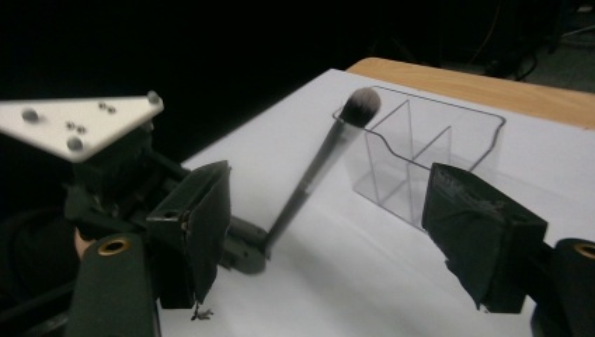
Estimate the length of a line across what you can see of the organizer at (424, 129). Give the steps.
Real span ≈ 11.3 cm
Opposite edges: (397, 215), (445, 101)
Span in the image = √((445 − 397)² + (215 − 101)²) = 124 px
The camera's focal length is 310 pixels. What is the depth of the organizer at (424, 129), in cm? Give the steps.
Distance from the camera = focal length × real span ÷ span in the image = 310 × 11.3 ÷ 124 = 28.2 cm
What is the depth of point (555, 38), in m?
1.273
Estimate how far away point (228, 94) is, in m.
1.007
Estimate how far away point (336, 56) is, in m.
1.436
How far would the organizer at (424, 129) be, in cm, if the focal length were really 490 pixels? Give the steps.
Distance from the camera = focal length × real span ÷ span in the image = 490 × 11.3 ÷ 124 = 44.7 cm
